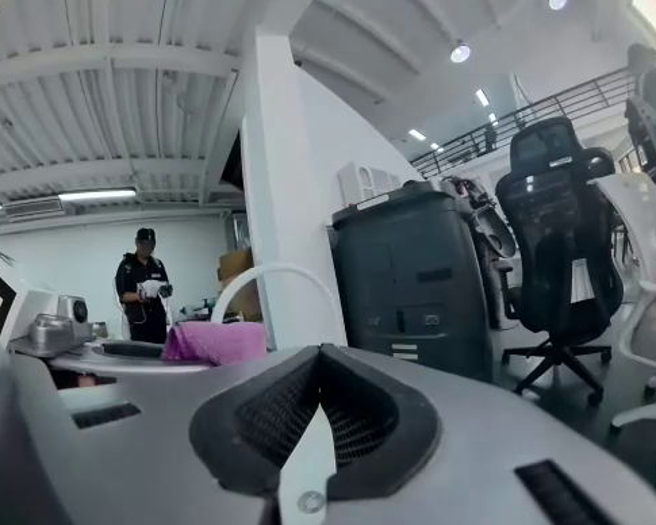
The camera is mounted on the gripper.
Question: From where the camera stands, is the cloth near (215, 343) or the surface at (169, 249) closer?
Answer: The cloth near (215, 343) is closer to the camera.

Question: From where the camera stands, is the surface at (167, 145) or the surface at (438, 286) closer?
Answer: The surface at (438, 286) is closer to the camera.

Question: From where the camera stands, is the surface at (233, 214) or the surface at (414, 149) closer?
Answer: The surface at (233, 214) is closer to the camera.

